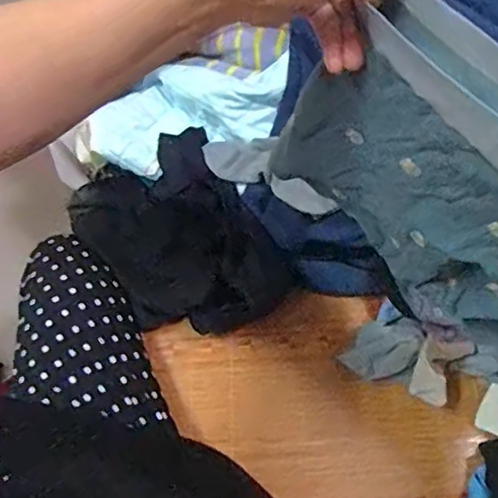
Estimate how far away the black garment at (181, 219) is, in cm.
72.5
